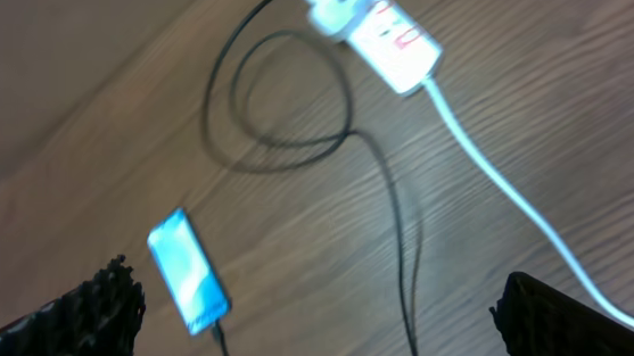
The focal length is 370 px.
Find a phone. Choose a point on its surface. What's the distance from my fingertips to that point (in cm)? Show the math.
Where the fingertips would meet: pixel (324, 289), depth: about 9.5 cm
Phone: pixel (188, 274), depth: about 51.0 cm
Forward = object depth - fingertip depth = 51.0 - 9.5 = 41.5 cm
Right of the fingertips: about -19.0 cm
Down from the fingertips: about 13.3 cm
Distance = sqrt(forward^2 + right^2 + down^2) = sqrt(41.5^2 + (-19.0)^2 + 13.3^2) = 47.5 cm
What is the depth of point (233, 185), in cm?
51.0
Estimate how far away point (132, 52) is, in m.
0.596
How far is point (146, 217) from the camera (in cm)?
55.5
